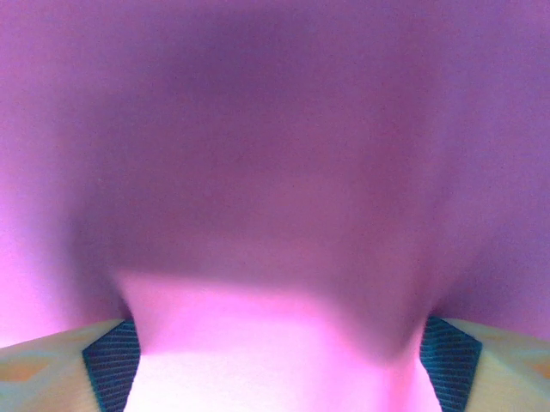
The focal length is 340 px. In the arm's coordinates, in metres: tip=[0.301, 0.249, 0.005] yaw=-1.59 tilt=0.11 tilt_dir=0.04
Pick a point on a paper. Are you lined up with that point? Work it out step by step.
Paper: pixel (275, 171)
Spot straight below the gripper: (281, 334)
Error right in the picture ≈ -0.001 m
Error up in the picture ≈ 0.047 m
Picture right, in the arm's axes = (cos(yaw), sin(yaw)) = (cos(-1.59), sin(-1.59)) = (-0.019, -1.000)
Picture up, in the arm's axes = (-sin(yaw), cos(yaw)) = (1.000, -0.019)
Move = error right · picture right + error up · picture up = -0.001 · (-0.019, -1.000) + 0.047 · (1.000, -0.019) = (0.047, 0.000) m
Goal = tip + move = (0.301, 0.249) + (0.047, 0.000) = (0.348, 0.249) m
Distance to move = √(0.047² + 0.000²) = 0.047 m
Lined up (within 0.02 m)? 0.047 ≥ 0.02, so no
